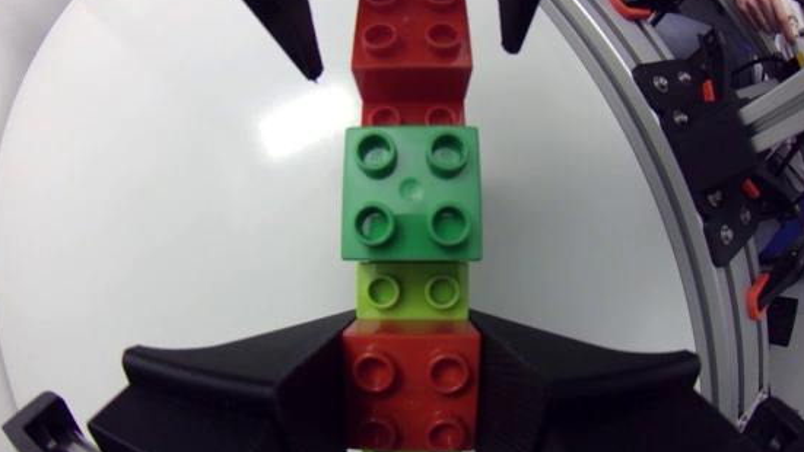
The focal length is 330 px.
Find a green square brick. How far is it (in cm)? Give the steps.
Pixel: (410, 217)
Endpoints: (343, 193), (479, 193)
Size in pixels = 479 − 343 = 136 px
Real size ≈ 3.2 cm
Depth = focal length × real size ÷ size in pixels = 330 × 3.2 ÷ 136 = 7.8 cm
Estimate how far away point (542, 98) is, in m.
0.216
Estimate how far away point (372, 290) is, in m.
0.092
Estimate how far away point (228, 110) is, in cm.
21.3
